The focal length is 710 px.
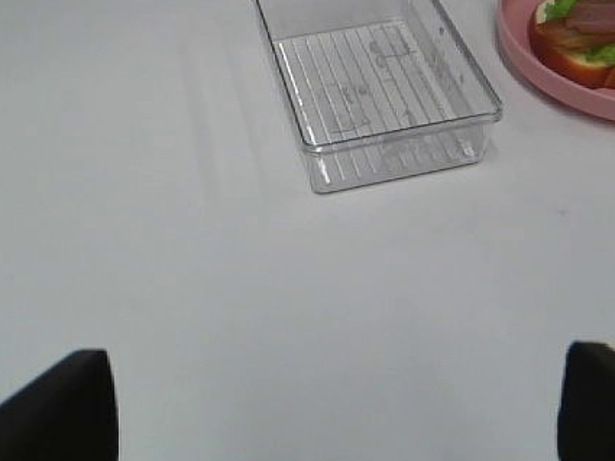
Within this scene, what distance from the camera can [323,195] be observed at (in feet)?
1.554

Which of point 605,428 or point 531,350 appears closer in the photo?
point 605,428

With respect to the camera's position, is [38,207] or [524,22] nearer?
[38,207]

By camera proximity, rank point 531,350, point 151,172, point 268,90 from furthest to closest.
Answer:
point 268,90
point 151,172
point 531,350

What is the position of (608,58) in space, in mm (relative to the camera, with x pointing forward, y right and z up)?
(513, 220, 126)

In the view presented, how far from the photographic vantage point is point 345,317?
414 millimetres

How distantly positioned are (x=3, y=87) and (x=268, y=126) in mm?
207

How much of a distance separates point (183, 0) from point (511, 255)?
0.364m

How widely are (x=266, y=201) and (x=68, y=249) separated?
0.126 metres

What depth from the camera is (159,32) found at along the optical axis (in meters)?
0.590

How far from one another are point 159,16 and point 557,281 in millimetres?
390

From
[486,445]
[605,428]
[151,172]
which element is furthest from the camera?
[151,172]

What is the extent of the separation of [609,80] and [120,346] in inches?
15.13

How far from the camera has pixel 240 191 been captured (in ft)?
1.570

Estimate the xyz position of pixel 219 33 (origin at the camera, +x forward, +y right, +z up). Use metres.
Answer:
(0.587, -0.072, 0.162)

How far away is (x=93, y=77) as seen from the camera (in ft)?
1.826

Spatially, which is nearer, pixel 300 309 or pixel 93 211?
pixel 300 309

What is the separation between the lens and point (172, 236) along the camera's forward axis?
45.6cm

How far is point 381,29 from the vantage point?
1.921 feet

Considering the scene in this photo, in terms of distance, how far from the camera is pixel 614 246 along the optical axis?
0.439 metres

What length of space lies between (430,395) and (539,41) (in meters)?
0.302

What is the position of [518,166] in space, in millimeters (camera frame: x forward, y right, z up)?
(485, 145, 44)

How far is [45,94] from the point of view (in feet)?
1.787
